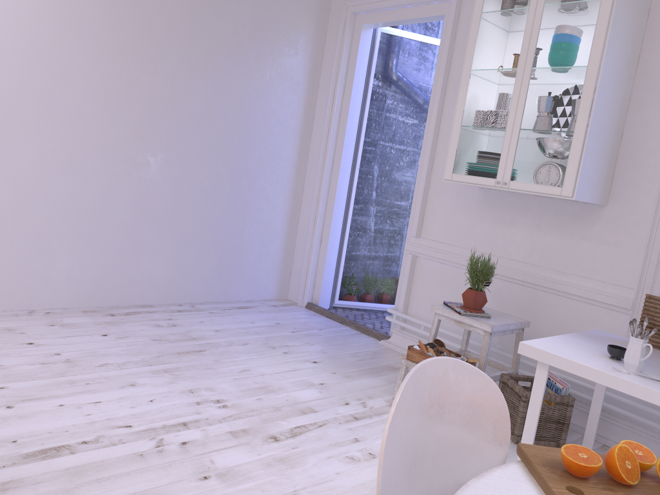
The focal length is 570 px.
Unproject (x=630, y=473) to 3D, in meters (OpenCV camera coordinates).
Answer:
(0.61, 0.46, 1.16)

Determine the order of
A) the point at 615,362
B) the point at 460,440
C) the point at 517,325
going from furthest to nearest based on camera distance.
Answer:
the point at 517,325, the point at 615,362, the point at 460,440

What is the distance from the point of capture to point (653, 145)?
9.65 ft

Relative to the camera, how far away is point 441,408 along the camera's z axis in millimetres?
1220

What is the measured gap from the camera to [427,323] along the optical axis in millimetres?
3910

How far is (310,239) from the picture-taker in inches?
193

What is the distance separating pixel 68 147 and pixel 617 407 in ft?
11.8

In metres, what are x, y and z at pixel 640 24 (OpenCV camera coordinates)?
(1.60, -1.15, 2.94)

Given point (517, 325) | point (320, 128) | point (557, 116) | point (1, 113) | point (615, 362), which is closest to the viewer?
point (615, 362)

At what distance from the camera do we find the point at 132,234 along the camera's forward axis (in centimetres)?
409

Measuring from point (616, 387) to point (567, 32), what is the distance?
1.80 m

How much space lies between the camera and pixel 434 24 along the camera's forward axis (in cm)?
541

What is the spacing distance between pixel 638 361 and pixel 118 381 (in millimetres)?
2335

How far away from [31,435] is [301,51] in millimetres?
3560

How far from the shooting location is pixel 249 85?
14.7ft

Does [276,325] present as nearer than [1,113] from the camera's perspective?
No

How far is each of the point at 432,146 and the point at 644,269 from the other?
158 cm

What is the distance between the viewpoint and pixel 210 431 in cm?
249

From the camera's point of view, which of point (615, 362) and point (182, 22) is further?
point (182, 22)

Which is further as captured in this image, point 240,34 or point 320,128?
point 320,128

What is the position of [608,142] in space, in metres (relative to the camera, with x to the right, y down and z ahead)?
(1.44, -0.54, 2.97)

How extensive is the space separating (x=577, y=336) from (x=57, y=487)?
2.22m

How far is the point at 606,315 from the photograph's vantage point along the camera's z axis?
3.09 m
